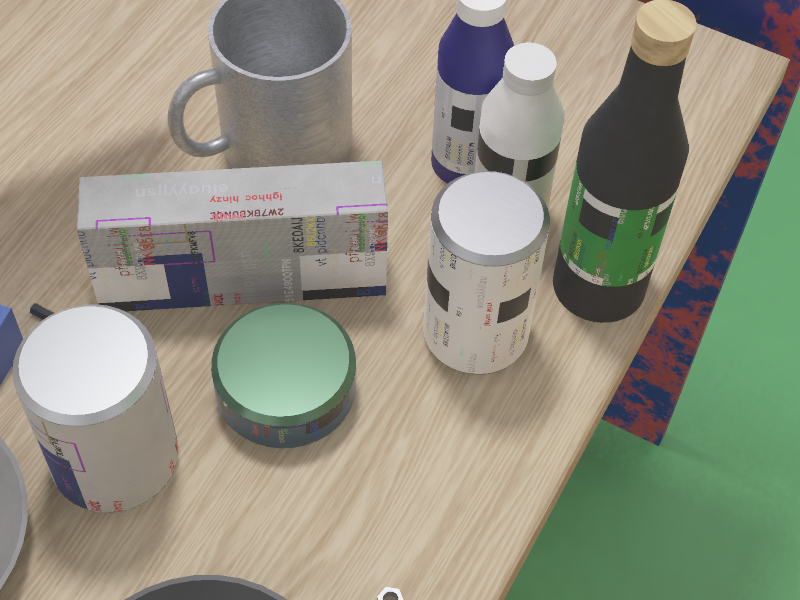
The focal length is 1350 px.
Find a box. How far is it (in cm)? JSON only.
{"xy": [235, 235], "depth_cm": 79.2}
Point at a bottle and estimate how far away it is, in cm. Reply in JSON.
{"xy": [627, 173], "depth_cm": 73.4}
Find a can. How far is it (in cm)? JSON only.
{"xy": [284, 375], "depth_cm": 78.3}
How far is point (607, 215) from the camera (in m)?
0.764
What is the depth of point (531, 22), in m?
1.000
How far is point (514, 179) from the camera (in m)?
0.757
